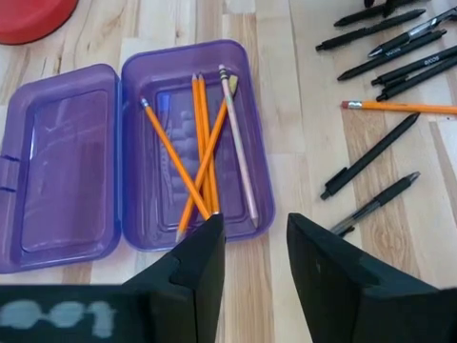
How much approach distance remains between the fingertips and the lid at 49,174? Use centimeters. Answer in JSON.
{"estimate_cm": 22.2}
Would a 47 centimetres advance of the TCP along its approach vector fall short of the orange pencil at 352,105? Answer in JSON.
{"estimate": false}
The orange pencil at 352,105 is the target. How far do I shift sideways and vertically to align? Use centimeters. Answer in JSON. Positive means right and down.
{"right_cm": 12.3, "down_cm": -1.2}
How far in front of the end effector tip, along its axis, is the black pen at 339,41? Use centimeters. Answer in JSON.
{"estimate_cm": 30.3}
